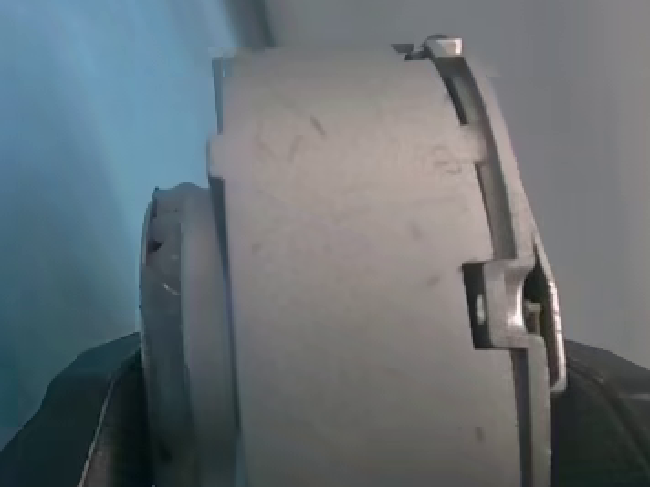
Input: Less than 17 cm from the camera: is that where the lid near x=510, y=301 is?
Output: yep
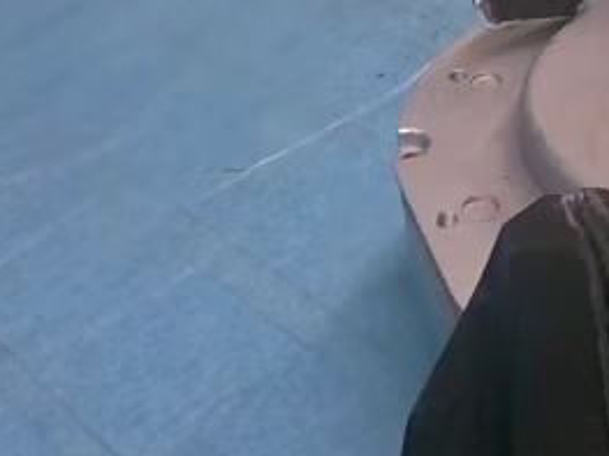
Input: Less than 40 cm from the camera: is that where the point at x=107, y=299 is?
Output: yep
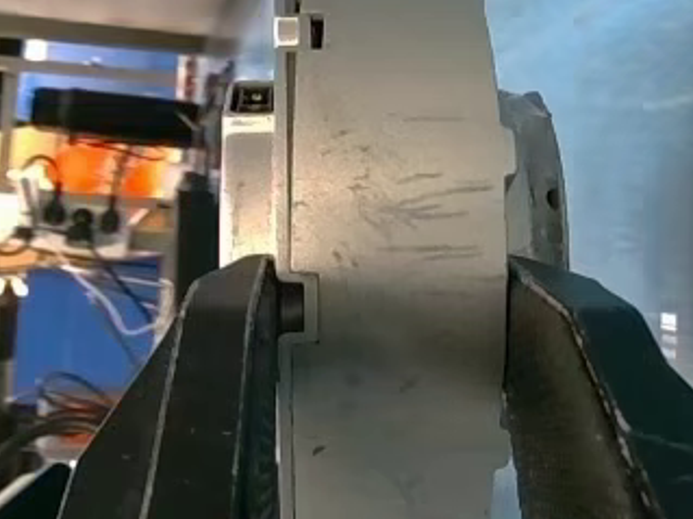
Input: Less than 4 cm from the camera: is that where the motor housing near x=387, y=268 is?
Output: nope
